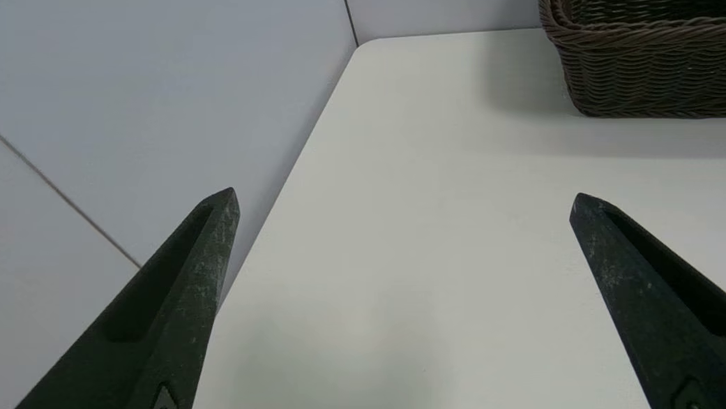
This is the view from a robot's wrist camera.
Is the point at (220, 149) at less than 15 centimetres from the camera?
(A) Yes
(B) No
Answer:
B
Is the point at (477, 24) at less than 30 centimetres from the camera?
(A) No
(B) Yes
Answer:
A
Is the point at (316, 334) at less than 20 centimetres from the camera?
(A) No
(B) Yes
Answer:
A
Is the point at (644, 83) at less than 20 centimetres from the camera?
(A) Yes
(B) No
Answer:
B
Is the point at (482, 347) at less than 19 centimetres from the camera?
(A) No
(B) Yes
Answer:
A
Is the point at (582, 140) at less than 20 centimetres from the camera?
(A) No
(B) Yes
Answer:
A
